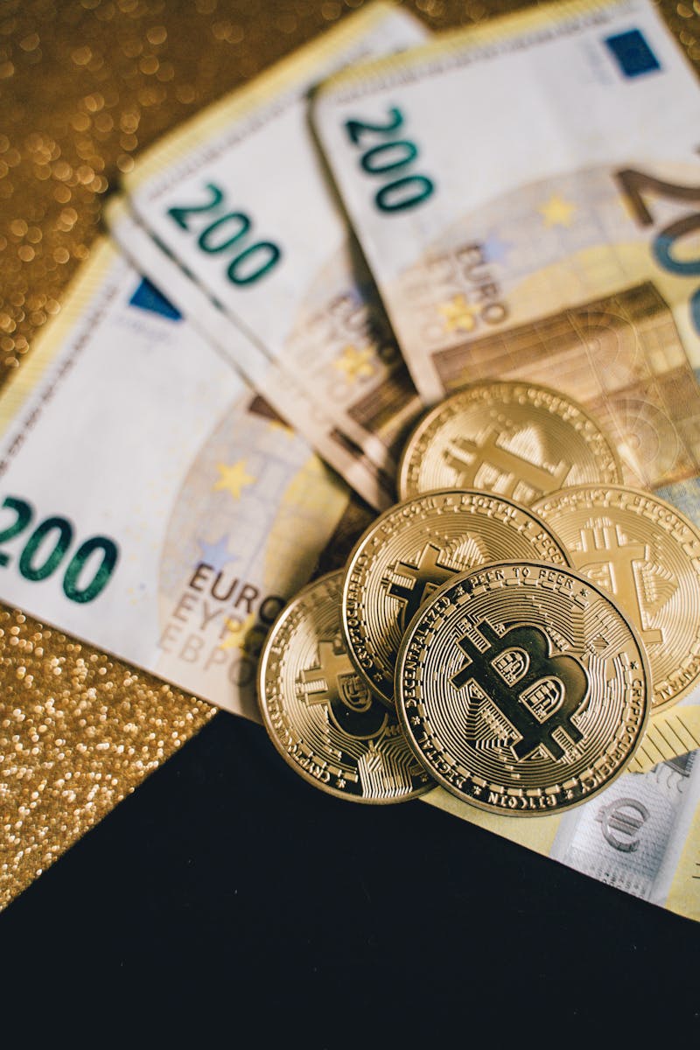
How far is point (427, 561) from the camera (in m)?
0.275
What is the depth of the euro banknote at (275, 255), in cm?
30.8
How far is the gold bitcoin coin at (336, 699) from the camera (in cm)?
27.9
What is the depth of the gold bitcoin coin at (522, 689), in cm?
26.8
